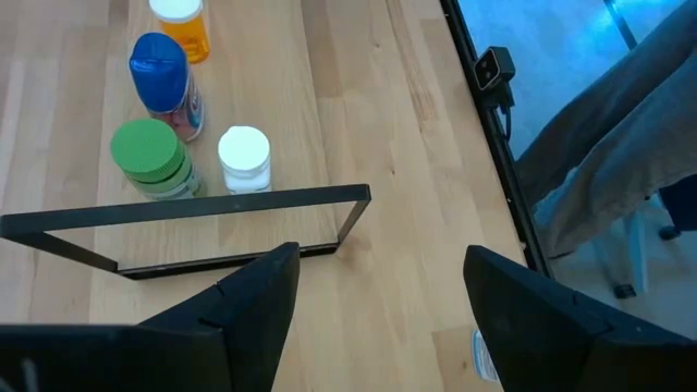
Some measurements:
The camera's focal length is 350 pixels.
camera to the spot at pixel (463, 255) distance pls -> Approx. 42.0 centimetres.
Has the spot at pixel (290, 43) got more than 20 centimetres of space between it and the camera? Write 1 for yes and 0 for no. -> 1
How far into the scene is the spot at pixel (190, 74), counting from the camera? -> Approx. 30.6 centimetres.
does the camera sit more than 12 centimetres from the spot at pixel (243, 207)
Write 1 for yes and 0 for no. -> 1
From where this photo was taken, how far away is the spot at pixel (327, 86)? -> Approx. 46.8 centimetres.
Between the spot at pixel (181, 245) and the spot at pixel (614, 245), which is nearer the lens? -> The spot at pixel (181, 245).
